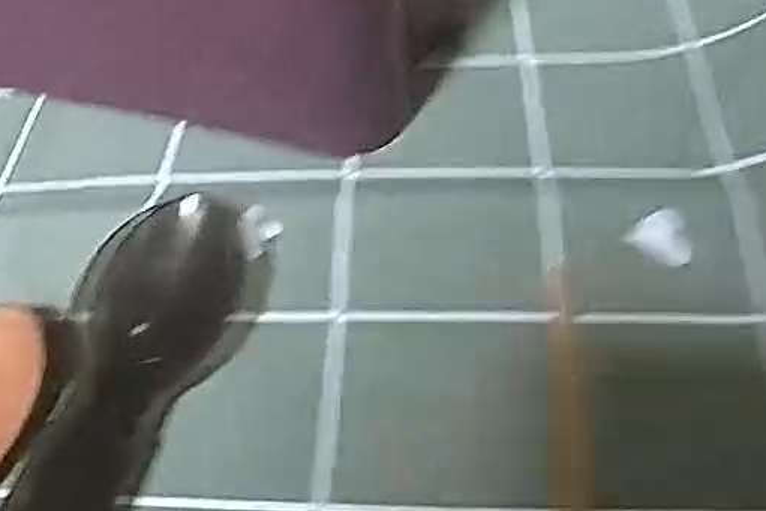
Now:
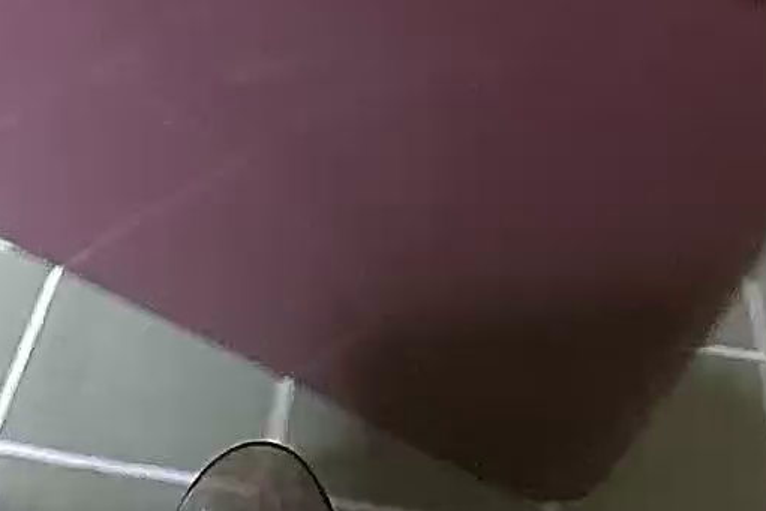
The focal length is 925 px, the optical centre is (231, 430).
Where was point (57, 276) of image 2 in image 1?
[42, 100]
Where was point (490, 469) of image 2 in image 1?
[305, 142]
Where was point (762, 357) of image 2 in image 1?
[523, 60]
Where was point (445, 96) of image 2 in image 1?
out of view
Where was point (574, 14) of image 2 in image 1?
out of view
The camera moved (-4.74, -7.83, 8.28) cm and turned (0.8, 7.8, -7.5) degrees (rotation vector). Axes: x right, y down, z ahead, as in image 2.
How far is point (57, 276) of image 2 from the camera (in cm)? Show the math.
Same point in image 1: (42, 100)
Lens distortion: too large to triangulate
Depth ≈ 18.2 cm
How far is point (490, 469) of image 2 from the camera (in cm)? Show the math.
Same point in image 1: (305, 142)
Lens distortion: too large to triangulate
Depth ≈ 15.4 cm
